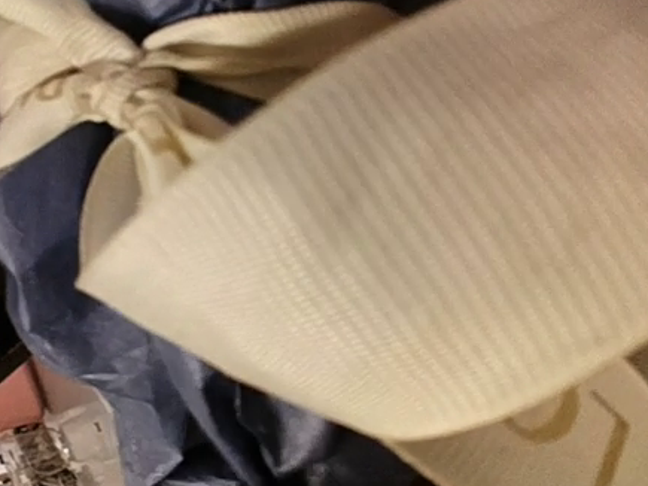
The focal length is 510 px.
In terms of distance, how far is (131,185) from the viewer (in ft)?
0.20

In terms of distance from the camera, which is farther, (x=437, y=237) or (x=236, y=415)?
(x=236, y=415)

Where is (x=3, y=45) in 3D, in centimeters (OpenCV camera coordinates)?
(-5.4, -3.2, 6.9)

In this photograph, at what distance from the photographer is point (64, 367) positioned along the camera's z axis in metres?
0.07

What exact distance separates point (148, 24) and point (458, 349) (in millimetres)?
58

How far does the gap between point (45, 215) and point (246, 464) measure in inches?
1.92

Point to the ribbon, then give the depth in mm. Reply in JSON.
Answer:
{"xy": [450, 204], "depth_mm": 49}

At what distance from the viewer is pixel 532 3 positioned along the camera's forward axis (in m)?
0.05

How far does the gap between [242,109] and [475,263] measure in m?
0.04

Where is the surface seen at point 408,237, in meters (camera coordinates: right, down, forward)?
(0.008, 0.000, 0.050)

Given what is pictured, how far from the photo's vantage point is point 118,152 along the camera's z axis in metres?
0.06

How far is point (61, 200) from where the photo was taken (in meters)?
0.07

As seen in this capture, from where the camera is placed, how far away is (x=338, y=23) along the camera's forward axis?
0.194 feet

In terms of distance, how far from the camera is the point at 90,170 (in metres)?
0.07

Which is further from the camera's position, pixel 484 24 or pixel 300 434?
pixel 300 434

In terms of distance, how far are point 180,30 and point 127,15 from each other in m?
0.01

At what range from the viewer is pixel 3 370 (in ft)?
0.42
